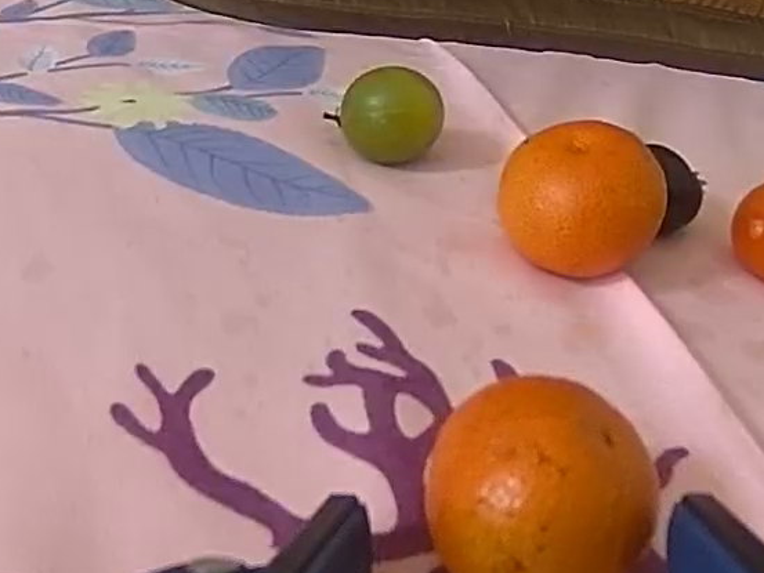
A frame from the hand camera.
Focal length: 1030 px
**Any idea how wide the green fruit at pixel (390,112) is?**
about 2.7 centimeters

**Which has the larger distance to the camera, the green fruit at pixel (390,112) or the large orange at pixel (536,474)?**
the green fruit

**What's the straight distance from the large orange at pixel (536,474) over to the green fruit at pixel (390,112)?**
about 14.5 centimeters

